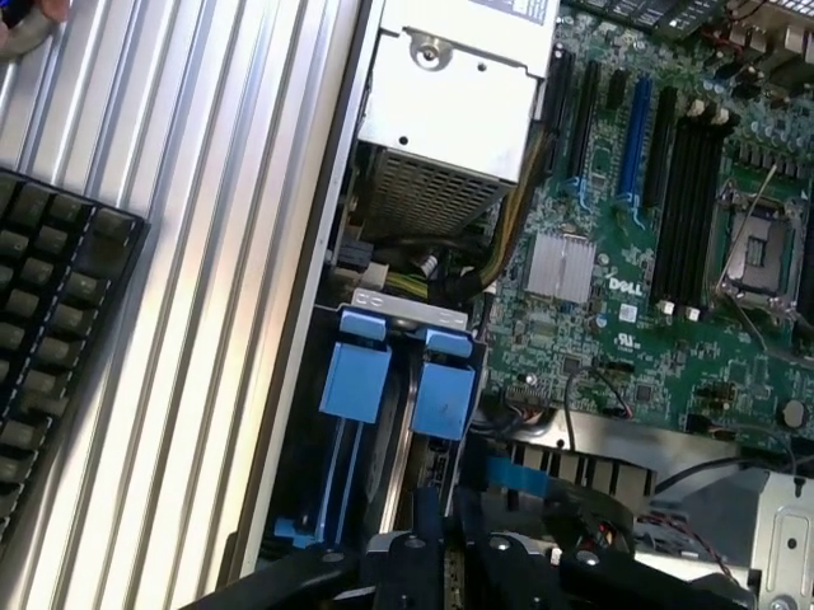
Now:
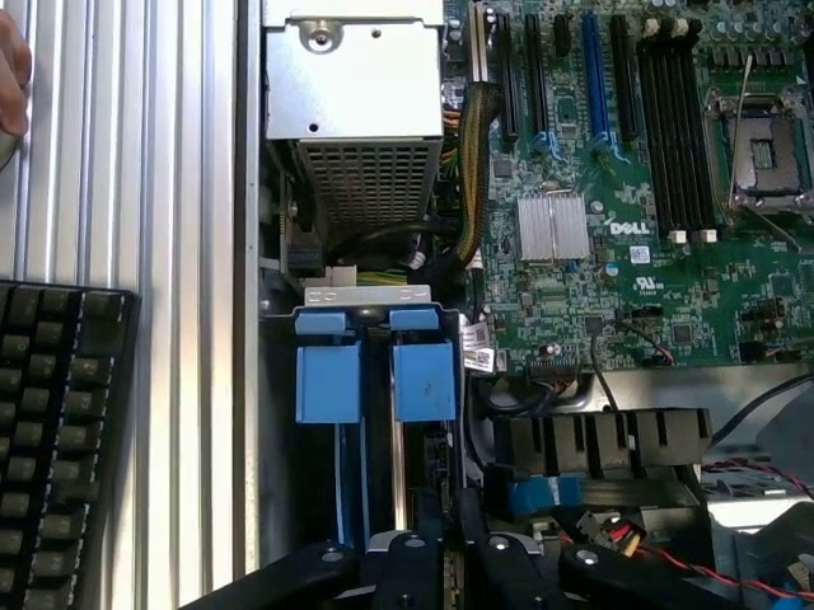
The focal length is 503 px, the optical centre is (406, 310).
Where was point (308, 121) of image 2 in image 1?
[400, 133]
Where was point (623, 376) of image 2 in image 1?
[582, 418]
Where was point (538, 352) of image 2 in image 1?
[516, 378]
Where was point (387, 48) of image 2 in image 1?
[489, 84]
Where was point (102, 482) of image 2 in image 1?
[70, 399]
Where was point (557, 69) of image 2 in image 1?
[603, 120]
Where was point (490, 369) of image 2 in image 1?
hidden
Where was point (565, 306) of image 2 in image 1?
[551, 343]
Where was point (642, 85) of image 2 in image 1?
[673, 159]
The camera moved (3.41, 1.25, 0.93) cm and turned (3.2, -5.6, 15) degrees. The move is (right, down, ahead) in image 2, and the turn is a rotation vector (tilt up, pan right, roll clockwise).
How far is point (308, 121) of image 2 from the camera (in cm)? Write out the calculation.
Same point in image 1: (400, 133)
Lens distortion: small
With the camera's turn undone = (400, 133) rotated by (-3.2, 5.6, -15) degrees = (407, 165)
Shift in x = 407 - 308 = 99 px
Pixels from centre = 407 - 406 = 1 px
Depth = (focal length * move right - pixels from centre * move ahead) / shift = (503 * 3.41 - 1 * 0.93) / 99 = (1715.23 - 0.93) / 99 = 1714.3 / 99 = 17.3 cm
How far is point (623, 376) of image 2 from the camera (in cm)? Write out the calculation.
Same point in image 1: (582, 418)
Lens distortion: small
With the camera's turn undone = (582, 418) rotated by (-3.2, 5.6, -15) degrees = (669, 394)
Shift in x = 669 - 623 = 46 px
Pixels from centre = 669 - 406 = 263 px
Depth = (focal length * move right - pixels from centre * move ahead) / shift = (503 * 3.41 - 263 * 0.93) / 46 = (1715.23 - 244.59) / 46 = 1470.64 / 46 = 32.0 cm
